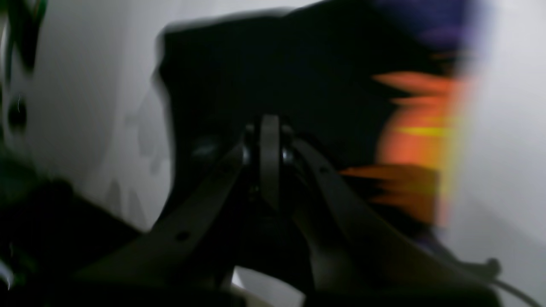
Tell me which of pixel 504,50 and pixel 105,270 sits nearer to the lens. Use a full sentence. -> Comparing pixel 504,50 with pixel 105,270, the nearer to the camera is pixel 105,270.
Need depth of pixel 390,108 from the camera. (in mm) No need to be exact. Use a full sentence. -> Pixel 390,108 is at a depth of 146 millimetres.
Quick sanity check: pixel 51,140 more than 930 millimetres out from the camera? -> Nope.
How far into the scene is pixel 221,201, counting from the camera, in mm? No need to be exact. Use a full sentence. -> The depth of pixel 221,201 is 69 millimetres.
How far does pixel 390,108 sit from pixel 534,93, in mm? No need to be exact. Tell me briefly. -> Straight-line distance, pixel 534,93 to pixel 390,108: 70 millimetres.
